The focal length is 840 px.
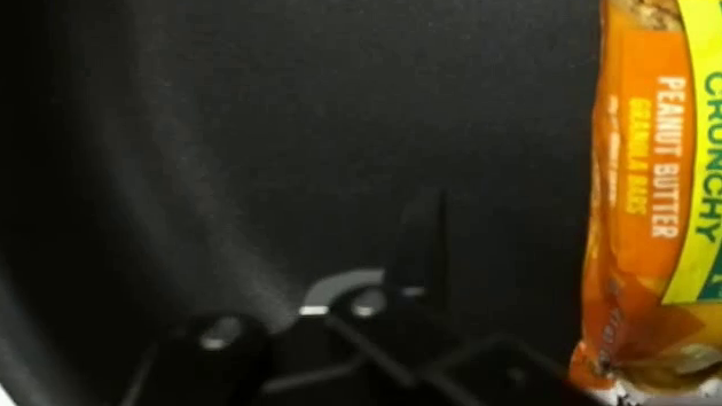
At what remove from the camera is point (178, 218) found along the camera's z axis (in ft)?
0.726

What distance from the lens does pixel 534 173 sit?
0.659 ft

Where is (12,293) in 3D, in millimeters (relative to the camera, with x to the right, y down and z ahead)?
(-70, 18, 191)

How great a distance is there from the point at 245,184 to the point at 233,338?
0.111 metres

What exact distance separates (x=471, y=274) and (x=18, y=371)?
100mm

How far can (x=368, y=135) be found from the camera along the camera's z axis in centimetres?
21.0

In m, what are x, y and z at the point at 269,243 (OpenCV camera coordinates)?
(-0.022, 0.010, 0.223)

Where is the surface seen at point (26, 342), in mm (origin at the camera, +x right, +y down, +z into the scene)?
(-67, 28, 191)

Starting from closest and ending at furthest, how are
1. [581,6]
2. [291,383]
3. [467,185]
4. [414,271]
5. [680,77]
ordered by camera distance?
[291,383] < [414,271] < [680,77] < [581,6] < [467,185]

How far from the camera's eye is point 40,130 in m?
0.204

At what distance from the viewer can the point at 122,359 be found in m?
0.204

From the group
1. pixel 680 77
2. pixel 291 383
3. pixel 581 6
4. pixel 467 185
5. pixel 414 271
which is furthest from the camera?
pixel 467 185

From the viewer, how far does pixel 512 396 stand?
0.290 ft

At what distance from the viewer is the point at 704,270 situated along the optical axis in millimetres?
170

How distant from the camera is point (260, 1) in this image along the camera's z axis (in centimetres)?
20.6

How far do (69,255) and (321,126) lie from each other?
0.062 m

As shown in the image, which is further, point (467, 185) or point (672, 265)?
point (467, 185)

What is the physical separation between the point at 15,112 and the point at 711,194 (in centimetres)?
15.1

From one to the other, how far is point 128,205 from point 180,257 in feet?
0.058

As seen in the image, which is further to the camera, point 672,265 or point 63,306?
point 63,306

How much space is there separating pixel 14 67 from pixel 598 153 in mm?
130

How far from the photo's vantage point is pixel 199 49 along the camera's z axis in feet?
0.698

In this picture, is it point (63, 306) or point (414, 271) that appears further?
point (63, 306)
